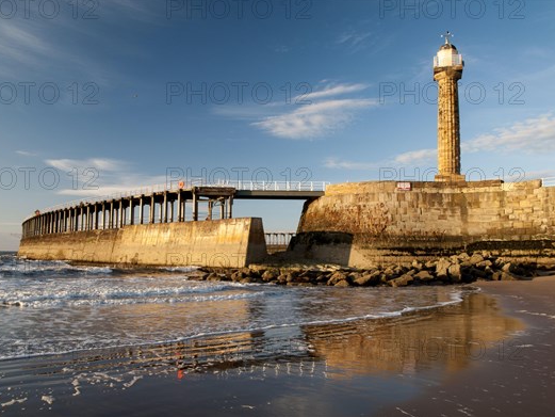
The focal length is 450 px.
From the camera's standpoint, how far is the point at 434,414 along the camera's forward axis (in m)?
3.44

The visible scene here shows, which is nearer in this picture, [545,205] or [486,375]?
[486,375]

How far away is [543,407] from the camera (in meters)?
3.57

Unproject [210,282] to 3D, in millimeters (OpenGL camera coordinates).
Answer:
(-2807, -3075, -18688)

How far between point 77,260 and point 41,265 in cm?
597

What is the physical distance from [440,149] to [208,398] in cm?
2926

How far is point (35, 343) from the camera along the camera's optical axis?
6.35 metres

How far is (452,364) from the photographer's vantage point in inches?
198

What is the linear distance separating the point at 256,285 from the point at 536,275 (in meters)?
11.7

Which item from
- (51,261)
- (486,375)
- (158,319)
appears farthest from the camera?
(51,261)

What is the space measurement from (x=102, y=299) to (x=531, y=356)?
35.0 ft

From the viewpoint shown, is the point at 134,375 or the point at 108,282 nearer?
the point at 134,375

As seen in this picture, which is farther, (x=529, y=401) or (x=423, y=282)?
(x=423, y=282)

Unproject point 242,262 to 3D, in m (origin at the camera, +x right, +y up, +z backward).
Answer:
(-1.89, -2.91, -23.97)

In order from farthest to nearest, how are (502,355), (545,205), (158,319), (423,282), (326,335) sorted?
(545,205) → (423,282) → (158,319) → (326,335) → (502,355)

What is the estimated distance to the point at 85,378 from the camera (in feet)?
15.0

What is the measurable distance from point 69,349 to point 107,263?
108 ft

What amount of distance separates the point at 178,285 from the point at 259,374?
1273cm

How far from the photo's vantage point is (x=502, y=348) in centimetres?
586

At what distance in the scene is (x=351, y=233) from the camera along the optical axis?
25918mm

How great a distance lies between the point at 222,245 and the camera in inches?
996

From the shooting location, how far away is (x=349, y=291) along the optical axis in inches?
596

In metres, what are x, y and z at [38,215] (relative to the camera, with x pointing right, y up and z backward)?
(-34.23, -1.08, -63.73)
